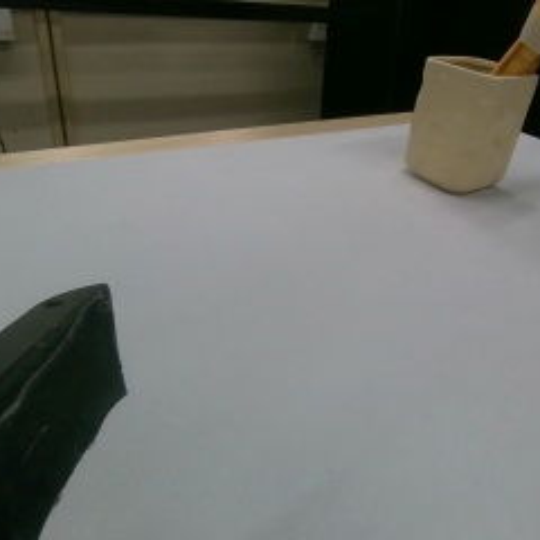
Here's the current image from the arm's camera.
Q: will need to grip the cream square cup, how wide is it
A: Around 0.097 m, I'd say.
